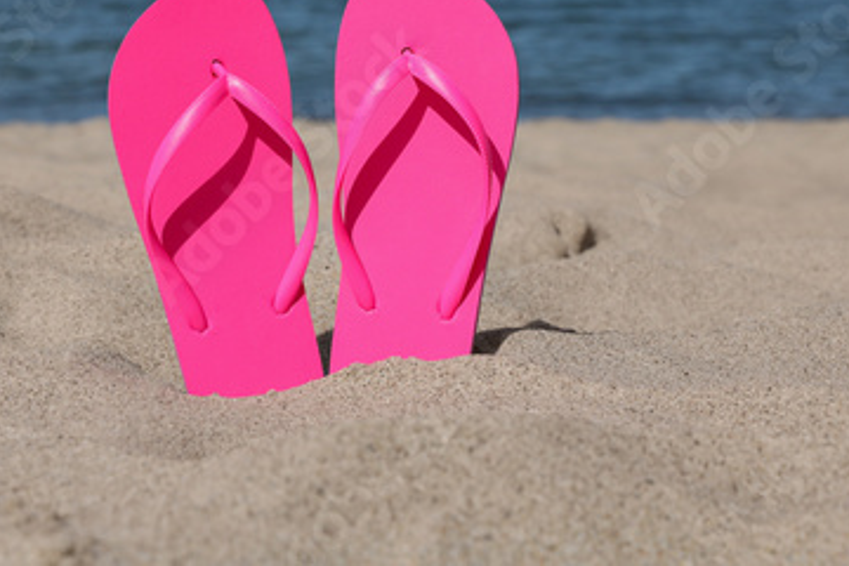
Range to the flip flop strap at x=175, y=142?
82.3cm.
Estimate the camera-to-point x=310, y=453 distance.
65.8cm.
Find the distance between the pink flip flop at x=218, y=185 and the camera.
86.7cm.
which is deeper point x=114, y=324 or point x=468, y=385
Point x=114, y=324.
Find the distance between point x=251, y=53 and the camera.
87.3cm.
